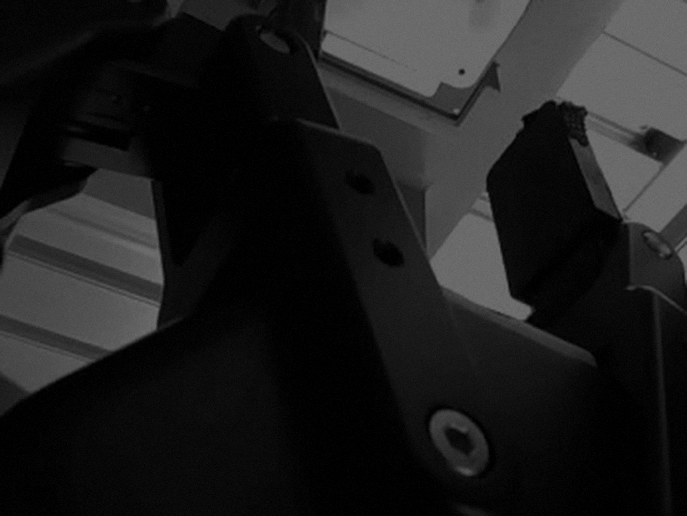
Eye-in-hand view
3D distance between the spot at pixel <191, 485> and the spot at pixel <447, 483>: 20 mm
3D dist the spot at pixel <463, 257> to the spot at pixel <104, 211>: 109 mm
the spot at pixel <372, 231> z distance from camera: 87 mm
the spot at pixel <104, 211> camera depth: 236 mm
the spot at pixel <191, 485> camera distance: 64 mm
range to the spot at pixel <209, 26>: 124 mm
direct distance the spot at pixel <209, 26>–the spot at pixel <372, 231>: 56 mm
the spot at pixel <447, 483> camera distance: 64 mm
